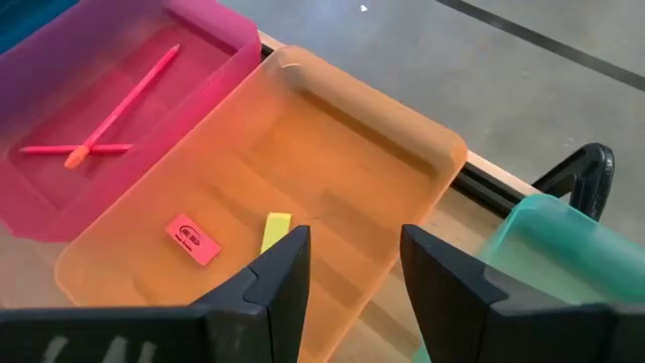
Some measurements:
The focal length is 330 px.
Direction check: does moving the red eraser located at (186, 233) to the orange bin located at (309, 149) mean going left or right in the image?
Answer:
right
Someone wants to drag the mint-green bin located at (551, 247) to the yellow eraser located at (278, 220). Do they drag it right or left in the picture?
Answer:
left
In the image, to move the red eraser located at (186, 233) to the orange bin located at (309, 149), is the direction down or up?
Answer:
up
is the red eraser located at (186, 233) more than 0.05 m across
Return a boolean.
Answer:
False
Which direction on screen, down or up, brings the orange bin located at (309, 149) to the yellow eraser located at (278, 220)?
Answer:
down
